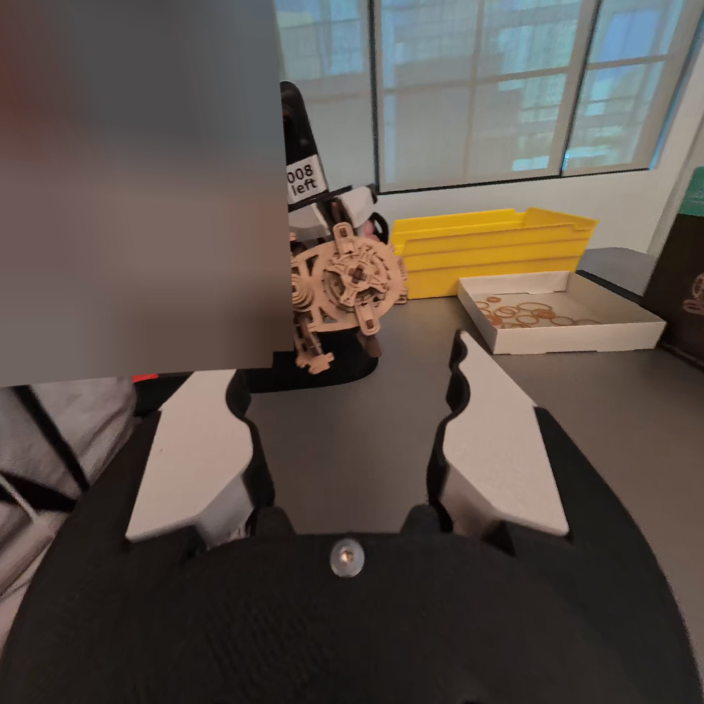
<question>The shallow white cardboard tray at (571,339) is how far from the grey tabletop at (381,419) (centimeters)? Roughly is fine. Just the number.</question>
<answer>23</answer>
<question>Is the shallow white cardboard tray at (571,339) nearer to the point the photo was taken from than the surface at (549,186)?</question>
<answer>Yes</answer>
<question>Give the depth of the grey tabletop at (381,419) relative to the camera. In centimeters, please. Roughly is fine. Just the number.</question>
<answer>27</answer>
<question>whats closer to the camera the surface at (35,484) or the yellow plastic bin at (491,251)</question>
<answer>surface at (35,484)</answer>
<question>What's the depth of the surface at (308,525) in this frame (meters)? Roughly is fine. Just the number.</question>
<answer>0.19</answer>
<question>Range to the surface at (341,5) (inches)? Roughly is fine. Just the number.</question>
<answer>80</answer>
